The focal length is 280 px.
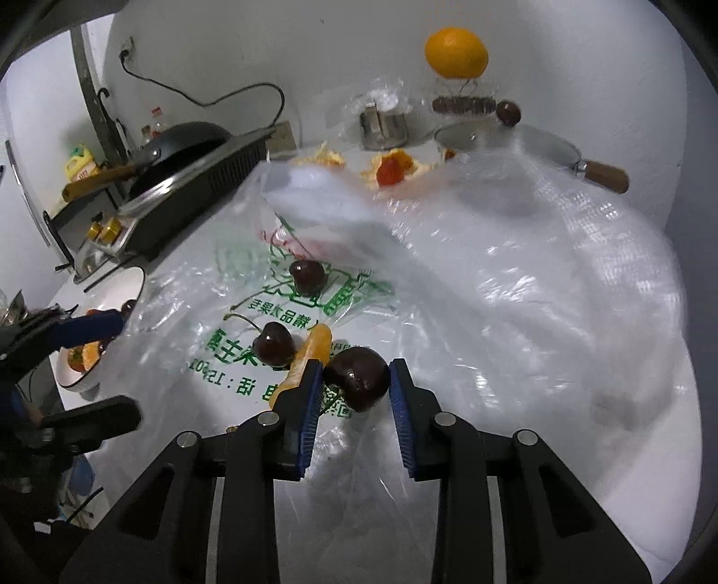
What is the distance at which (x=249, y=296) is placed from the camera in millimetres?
224

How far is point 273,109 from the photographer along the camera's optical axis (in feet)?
1.778

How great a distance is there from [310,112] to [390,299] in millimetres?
556

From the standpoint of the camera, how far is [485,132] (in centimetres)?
23.3

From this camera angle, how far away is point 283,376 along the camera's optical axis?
0.560 ft

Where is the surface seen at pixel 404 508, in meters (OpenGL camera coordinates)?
(0.023, -0.101, -0.100)

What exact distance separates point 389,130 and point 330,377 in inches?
17.73

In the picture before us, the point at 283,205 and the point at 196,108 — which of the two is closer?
the point at 283,205

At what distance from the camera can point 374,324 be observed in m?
0.185

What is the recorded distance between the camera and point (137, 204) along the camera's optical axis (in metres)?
0.347

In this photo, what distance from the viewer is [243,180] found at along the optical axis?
0.489m

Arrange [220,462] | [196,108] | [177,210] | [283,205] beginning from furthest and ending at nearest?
[196,108], [177,210], [283,205], [220,462]

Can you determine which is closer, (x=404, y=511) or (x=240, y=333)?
(x=404, y=511)

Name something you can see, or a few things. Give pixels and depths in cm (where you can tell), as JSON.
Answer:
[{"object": "dark cherry", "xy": [359, 380], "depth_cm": 10.8}, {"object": "orange segment", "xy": [310, 355]}, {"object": "clear plastic bag", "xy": [516, 292]}]

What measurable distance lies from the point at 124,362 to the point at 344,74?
61.4 cm

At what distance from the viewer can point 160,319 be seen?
0.206 m

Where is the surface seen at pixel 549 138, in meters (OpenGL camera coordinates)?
(0.217, 0.174, -0.214)

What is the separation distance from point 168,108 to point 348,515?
1.049 m
